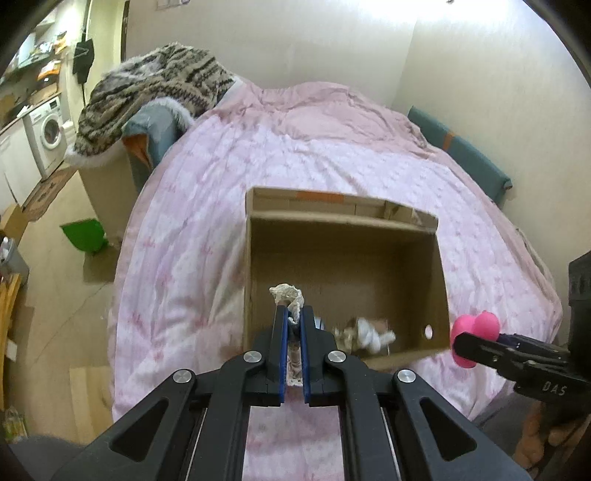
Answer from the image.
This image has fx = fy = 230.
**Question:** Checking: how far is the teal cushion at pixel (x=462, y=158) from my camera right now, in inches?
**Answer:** 36.8 in

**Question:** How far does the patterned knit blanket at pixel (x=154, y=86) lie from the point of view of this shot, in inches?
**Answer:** 16.3 in

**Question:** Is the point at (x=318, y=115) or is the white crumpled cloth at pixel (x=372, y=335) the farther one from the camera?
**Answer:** the point at (x=318, y=115)

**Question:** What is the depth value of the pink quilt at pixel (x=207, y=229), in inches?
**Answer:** 16.2 in

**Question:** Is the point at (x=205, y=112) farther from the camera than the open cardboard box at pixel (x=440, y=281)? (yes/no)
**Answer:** yes

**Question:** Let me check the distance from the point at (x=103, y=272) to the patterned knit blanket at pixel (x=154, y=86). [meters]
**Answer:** 0.836 m

